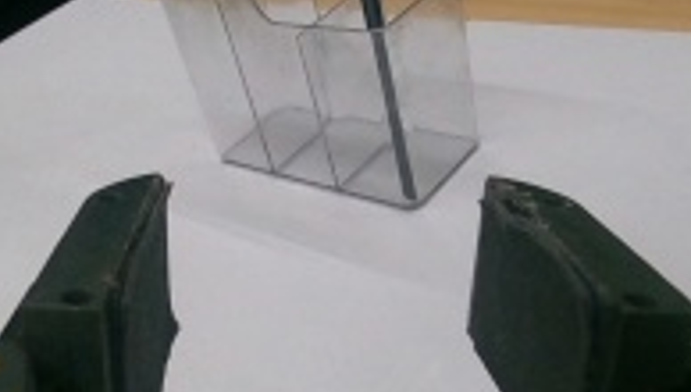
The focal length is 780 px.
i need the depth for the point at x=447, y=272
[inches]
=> 12.1 inches
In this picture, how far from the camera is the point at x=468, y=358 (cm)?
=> 27.2 centimetres
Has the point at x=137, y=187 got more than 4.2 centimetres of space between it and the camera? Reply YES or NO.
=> YES
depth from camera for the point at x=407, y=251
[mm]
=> 323 millimetres
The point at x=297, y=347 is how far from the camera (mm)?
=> 292 millimetres
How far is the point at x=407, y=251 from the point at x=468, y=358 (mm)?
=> 64 millimetres
